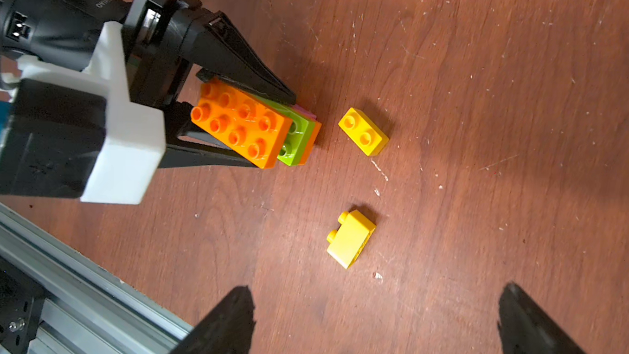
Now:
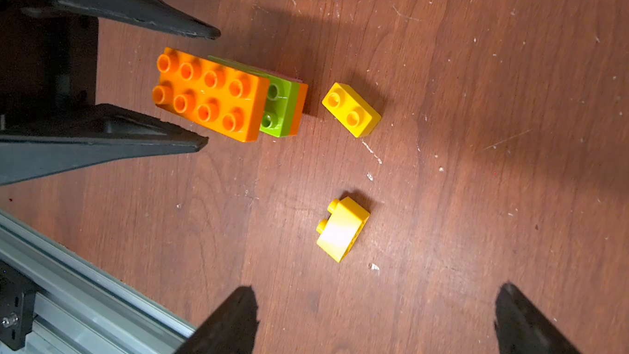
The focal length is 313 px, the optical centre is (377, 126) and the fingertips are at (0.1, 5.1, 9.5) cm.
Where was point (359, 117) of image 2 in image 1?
[371, 137]
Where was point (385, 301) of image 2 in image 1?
[386, 308]
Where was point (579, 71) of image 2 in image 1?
[558, 106]
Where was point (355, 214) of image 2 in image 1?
[363, 225]
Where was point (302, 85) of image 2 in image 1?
[316, 122]
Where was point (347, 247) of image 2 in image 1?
[354, 256]
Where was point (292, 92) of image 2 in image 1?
[307, 129]
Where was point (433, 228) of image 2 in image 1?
[433, 240]
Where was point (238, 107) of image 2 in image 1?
[262, 138]
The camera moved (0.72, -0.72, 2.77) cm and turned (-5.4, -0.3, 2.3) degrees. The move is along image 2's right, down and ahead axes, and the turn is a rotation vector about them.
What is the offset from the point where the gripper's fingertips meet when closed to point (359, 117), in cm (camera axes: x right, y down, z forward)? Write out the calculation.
Match in image 1: (371, 137)
Lens distortion: small
Corrected for the turn = (371, 137) rotated by (5.4, 0.3, -2.3) degrees = (372, 108)
Shift in x = 372 - 359 = 13 px
Pixels from centre = 372 - 377 = -5 px
Depth = (focal length · move right - pixels from centre · move ahead) / shift = (313 · 0.72 - (-5) · 2.77) / 13 = (225.36 - (-13.85)) / 13 = 239.21 / 13 = 18.4 cm
Right of the camera = (x - centre x) · depth / focal length = (359 - 377) · 18.4 / 313 = -1.1 cm
Down from the camera = (y - centre y) · depth / focal length = (117 - 126) · 18.4 / 313 = -0.5 cm
Offset = (right, down, depth) - fingertips = (-1.1, -0.5, 18.4) - (0.1, 5.1, 9.5) = (-1.2, -5.6, 8.9) cm
Between the fingers? no
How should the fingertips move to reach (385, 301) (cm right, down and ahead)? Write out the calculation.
Match in image 1: (386, 308)
Lens distortion: small
Corrected for the turn = (386, 308) rotated by (5.4, 0.3, -2.3) degrees = (394, 270)
Shift in y = 270 - 301 = -31 px
Pixels from centre = 270 - 126 = 144 px
Depth = (focal length · move down - pixels from centre · move ahead) / shift = (313 · (-0.72) - 144 · 2.77) / (-31) = (-225.36 - 398.88) / (-31) = -624.24 / (-31) = 20.1 cm
Right of the camera ≈ 0.5 cm
Down from the camera ≈ 10.5 cm
Offset = (right, down, depth) - fingertips = (0.5, 10.5, 20.1) - (0.1, 5.1, 9.5) = (0.4, 5.4, 10.6) cm
Between the fingers? no
